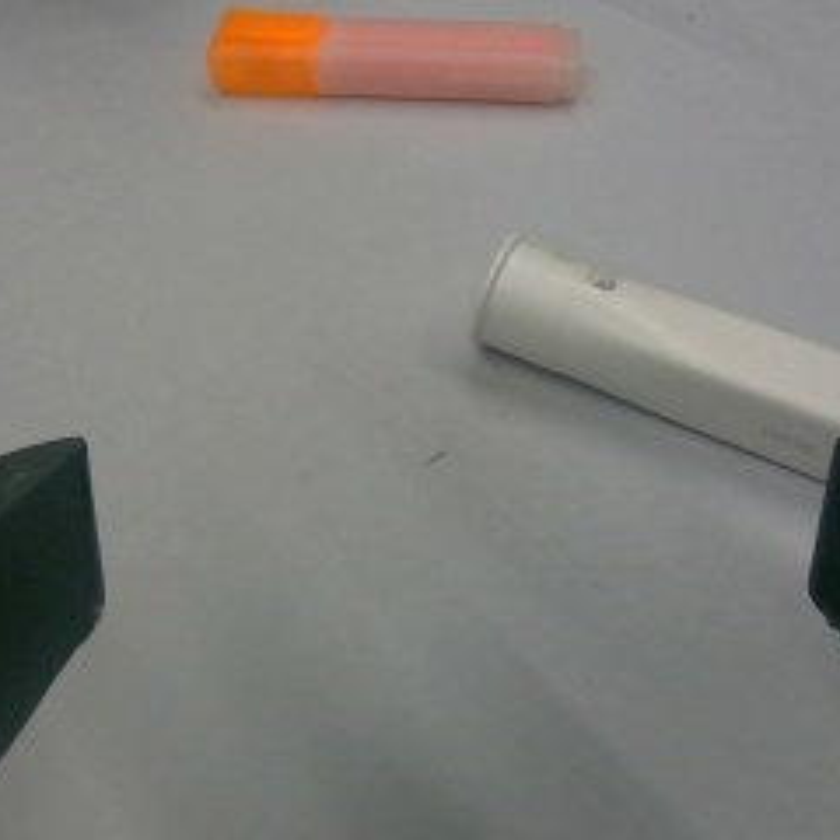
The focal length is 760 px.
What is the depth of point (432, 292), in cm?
19.2
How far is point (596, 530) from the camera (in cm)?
15.3
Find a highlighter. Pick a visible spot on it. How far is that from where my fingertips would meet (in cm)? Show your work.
Where the fingertips would meet: pixel (446, 477), depth ~ 11.2 cm
Highlighter: pixel (397, 57), depth ~ 23.0 cm
Forward = object depth - fingertip depth = 23.0 - 11.2 = 11.8 cm
Right of the fingertips ~ -0.5 cm
Down from the fingertips ~ -11.8 cm
Distance = sqrt(forward**2 + right**2 + down**2) = sqrt(11.8**2 + (-0.5)**2 + (-11.8)**2) = 16.7 cm
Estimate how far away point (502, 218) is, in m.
0.206
